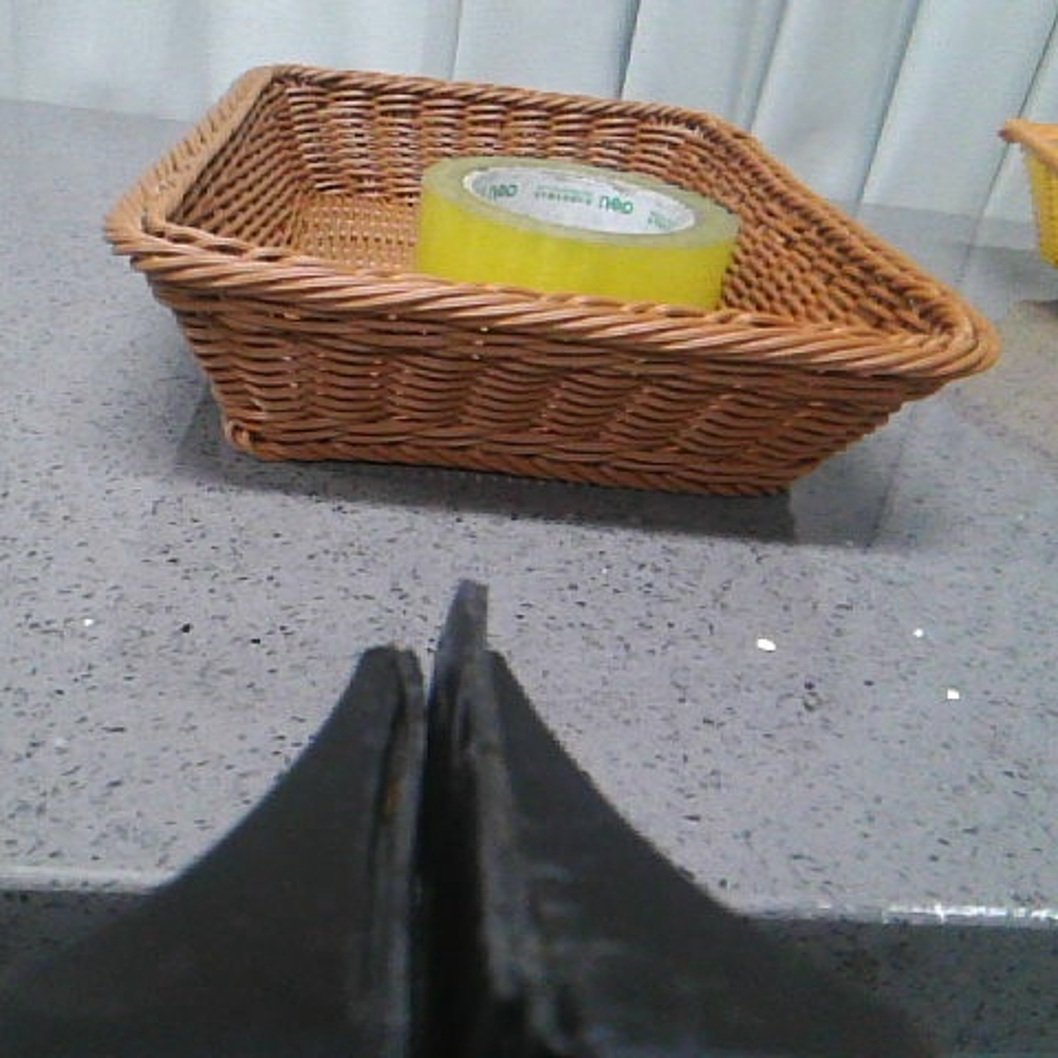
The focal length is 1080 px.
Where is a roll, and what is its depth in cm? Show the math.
Position in the image: (664, 241)
Endpoints: (419, 209), (732, 246)
Size in pixels = √((732 − 419)² + (246 − 209)²) = 315 px
Physical size ≈ 10.4 cm
Distance = focal length × physical size / size in pixels = 1080 × 10.4 / 315 = 35.7 cm
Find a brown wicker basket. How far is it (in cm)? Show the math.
Position in the image: (340, 362)
Endpoints: (115, 248), (979, 317)
Size in pixels = √((979 − 115)² + (317 − 248)²) = 867 px
Physical size ≈ 22.9 cm
Distance = focal length × physical size / size in pixels = 1080 × 22.9 / 867 = 28.5 cm
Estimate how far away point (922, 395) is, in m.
0.289
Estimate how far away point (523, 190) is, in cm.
41.2
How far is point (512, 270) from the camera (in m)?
0.338
